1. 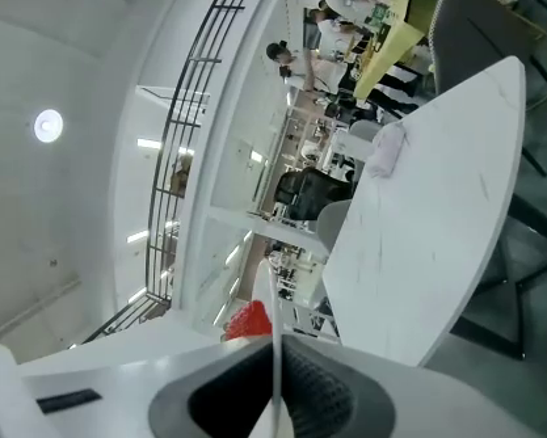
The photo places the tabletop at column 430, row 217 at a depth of 0.33 m.
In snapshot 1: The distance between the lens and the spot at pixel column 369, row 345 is 0.37 m.
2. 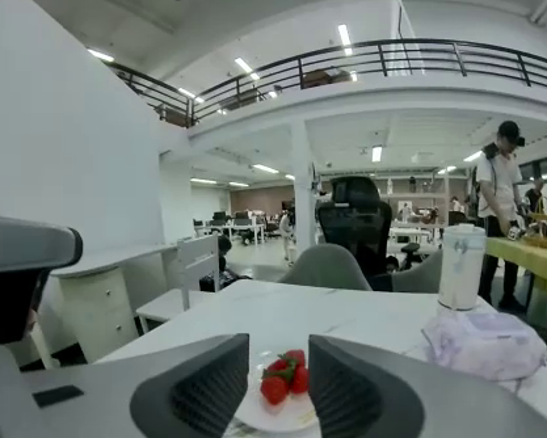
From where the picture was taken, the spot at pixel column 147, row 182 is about 1.74 m away.
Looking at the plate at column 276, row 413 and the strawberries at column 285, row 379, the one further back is the strawberries.
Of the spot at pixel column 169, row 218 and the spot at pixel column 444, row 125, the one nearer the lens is the spot at pixel column 444, row 125.
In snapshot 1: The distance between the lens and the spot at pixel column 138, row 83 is 3.60 m.
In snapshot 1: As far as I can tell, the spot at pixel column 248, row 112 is 3.92 m from the camera.
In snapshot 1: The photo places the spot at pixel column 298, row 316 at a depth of 1.27 m.
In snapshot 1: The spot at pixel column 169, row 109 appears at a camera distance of 3.47 m.
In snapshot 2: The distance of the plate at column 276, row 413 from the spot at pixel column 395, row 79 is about 3.54 m.
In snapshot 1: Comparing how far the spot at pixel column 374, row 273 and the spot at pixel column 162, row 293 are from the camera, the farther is the spot at pixel column 162, row 293.
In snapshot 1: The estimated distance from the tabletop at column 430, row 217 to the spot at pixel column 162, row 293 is 5.53 m.
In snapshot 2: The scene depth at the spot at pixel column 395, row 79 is 2.29 m.
